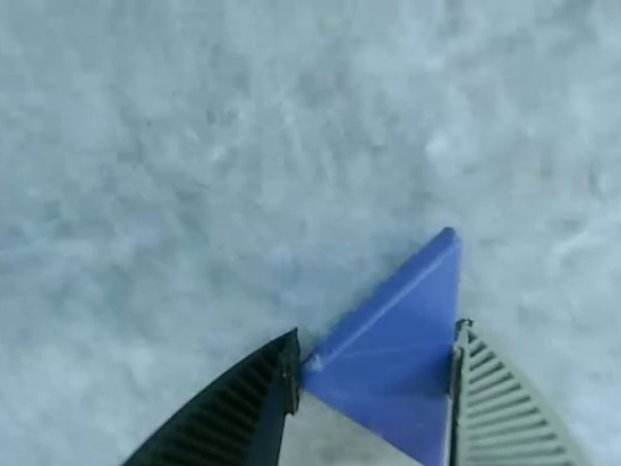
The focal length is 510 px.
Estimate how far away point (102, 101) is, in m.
0.08
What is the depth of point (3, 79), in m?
0.08
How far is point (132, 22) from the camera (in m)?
0.08
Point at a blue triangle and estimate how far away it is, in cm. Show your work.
Pixel: (381, 369)
Opposite edges: (327, 338), (451, 350)
Size in pixels = √((451 - 327)² + (350 - 338)²) = 125 px
Real size ≈ 2.8 cm
Depth = focal length × real size / size in pixels = 510 × 2.8 / 125 = 11.4 cm
